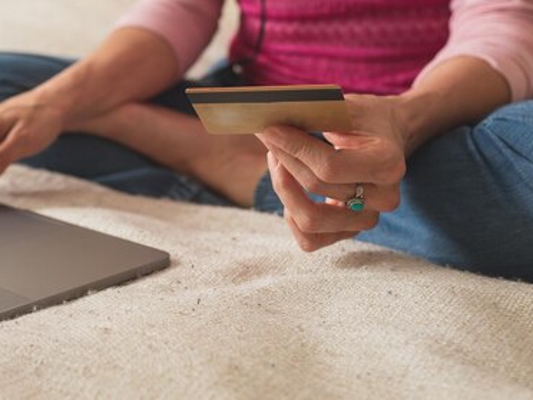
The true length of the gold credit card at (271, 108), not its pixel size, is 3.2 inches.
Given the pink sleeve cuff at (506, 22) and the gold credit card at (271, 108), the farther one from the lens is the pink sleeve cuff.
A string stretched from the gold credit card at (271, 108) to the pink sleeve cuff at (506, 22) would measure 12.2 inches.
